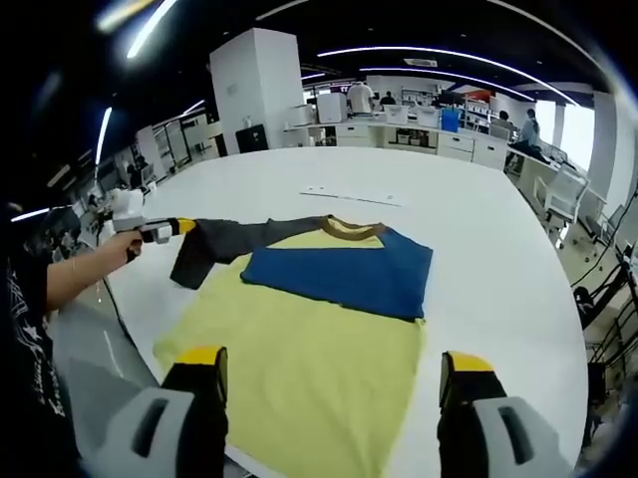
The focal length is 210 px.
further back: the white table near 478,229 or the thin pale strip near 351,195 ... The thin pale strip.
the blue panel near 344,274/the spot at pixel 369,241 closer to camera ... The blue panel near 344,274.
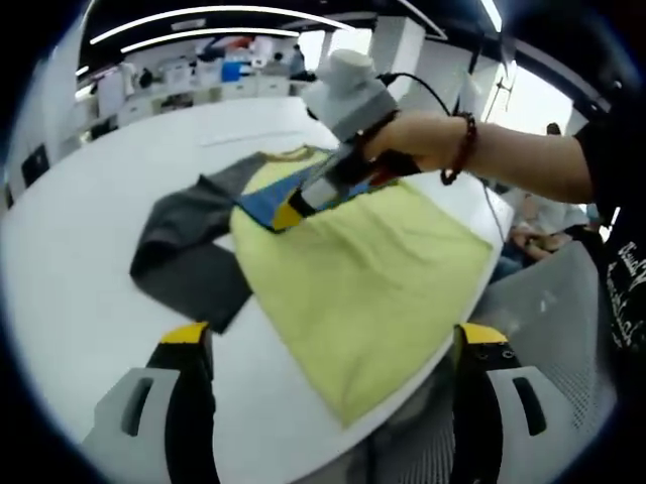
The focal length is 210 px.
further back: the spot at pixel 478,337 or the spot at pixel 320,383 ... The spot at pixel 320,383.
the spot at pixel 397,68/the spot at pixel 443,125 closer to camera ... The spot at pixel 443,125.
